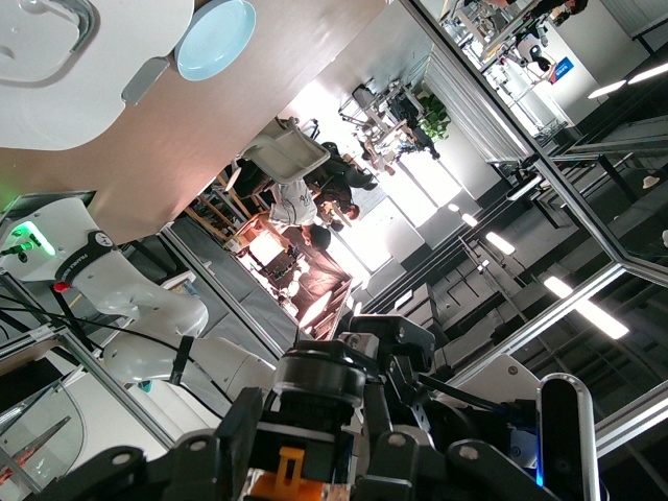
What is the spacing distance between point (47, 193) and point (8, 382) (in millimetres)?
1110

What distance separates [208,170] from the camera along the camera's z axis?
4.268ft

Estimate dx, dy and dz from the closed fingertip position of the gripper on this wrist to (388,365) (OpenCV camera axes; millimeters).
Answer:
(43, 9, 94)

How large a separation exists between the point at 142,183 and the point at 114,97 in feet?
2.129

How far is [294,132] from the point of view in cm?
207.8

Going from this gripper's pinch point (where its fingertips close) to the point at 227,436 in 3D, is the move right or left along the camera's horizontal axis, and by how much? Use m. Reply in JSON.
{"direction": "left", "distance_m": 0.023}

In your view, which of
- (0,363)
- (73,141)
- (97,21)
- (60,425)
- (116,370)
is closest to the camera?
(97,21)

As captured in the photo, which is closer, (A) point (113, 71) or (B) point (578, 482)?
(B) point (578, 482)

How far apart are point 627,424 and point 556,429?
78.3cm

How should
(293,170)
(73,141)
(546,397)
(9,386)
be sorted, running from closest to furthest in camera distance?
(546,397) → (73,141) → (9,386) → (293,170)

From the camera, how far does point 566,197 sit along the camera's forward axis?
49.20 inches

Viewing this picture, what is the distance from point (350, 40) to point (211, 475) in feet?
4.624

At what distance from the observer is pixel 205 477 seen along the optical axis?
0.307ft

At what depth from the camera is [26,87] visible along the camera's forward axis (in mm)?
334

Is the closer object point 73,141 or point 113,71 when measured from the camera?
point 113,71

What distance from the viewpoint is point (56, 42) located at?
321mm

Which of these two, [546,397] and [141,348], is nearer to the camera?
[546,397]

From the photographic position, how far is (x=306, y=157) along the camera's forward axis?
2.075 metres

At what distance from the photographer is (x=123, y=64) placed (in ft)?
1.296

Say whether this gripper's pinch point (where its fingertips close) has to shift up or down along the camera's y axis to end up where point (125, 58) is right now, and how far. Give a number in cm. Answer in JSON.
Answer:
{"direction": "up", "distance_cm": 25.3}

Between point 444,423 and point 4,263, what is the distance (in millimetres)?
870

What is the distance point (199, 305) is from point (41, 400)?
3.979 ft

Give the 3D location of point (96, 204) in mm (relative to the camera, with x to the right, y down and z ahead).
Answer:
(-555, -117, 925)

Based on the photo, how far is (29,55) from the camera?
314mm

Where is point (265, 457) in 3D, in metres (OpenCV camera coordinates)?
(-0.024, 0.068, 0.134)

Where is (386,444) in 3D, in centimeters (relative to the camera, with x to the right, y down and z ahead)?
(1.4, 5.4, 11.4)

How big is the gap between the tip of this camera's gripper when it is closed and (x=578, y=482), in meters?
0.169
